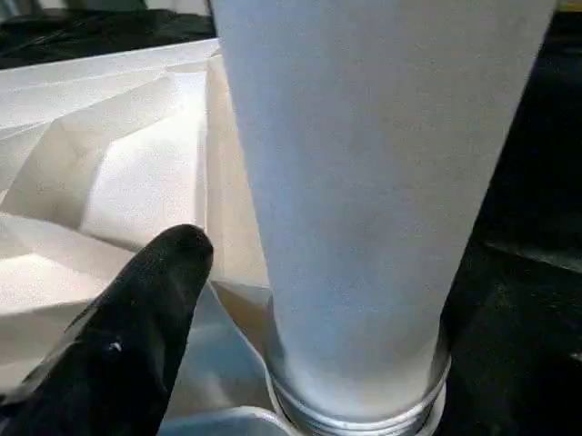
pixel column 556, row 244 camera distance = 6.7 in
